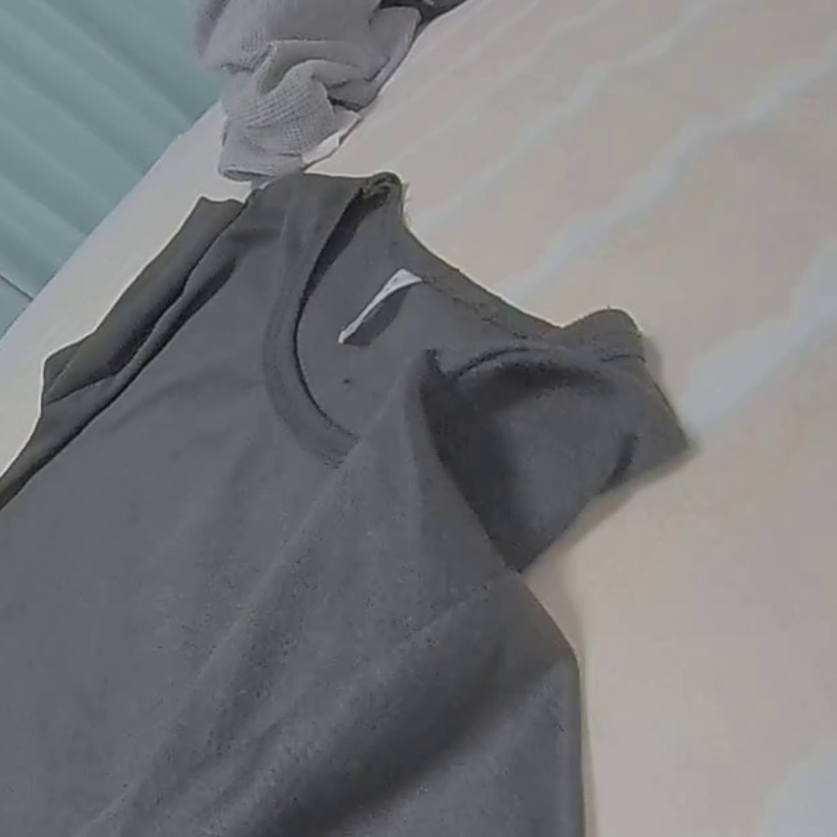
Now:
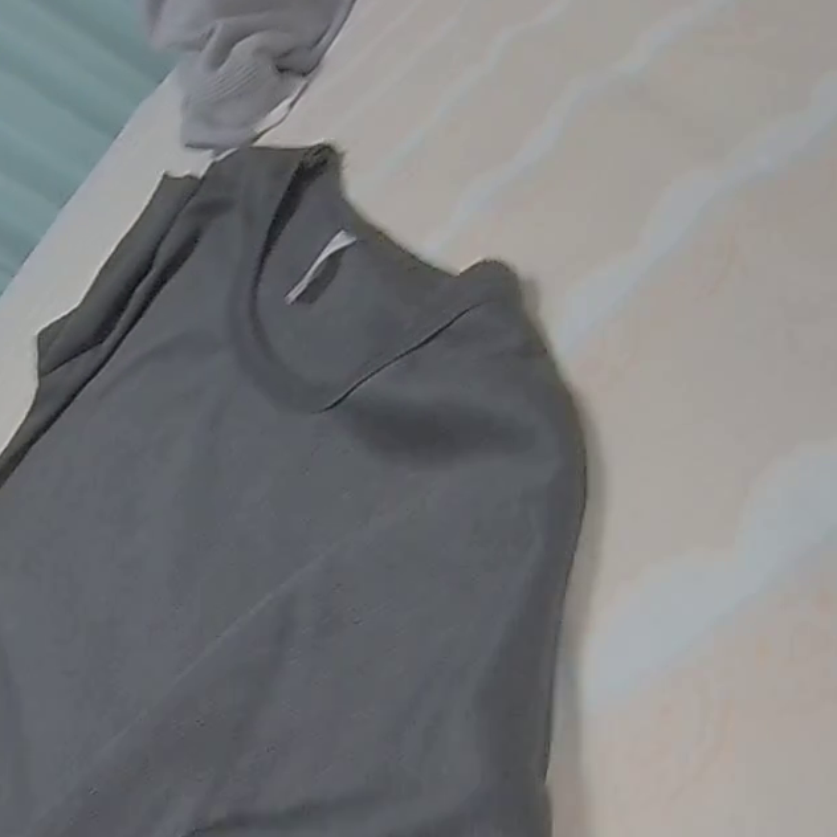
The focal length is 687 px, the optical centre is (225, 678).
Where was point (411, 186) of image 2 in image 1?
[487, 223]
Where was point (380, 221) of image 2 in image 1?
[452, 259]
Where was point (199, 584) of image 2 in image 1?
[209, 669]
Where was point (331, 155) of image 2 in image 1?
[393, 187]
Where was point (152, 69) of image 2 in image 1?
[191, 106]
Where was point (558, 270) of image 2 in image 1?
[686, 331]
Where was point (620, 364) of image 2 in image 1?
[779, 455]
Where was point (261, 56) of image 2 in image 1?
[315, 83]
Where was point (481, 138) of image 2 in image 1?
[571, 178]
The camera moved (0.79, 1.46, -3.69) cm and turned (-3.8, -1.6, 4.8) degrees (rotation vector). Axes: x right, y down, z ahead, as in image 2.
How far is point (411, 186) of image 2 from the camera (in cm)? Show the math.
Same point in image 1: (487, 223)
Lens distortion: too large to triangulate
Depth: about 21.0 cm
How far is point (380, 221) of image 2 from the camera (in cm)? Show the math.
Same point in image 1: (452, 259)
Lens distortion: too large to triangulate
Depth: about 21.6 cm
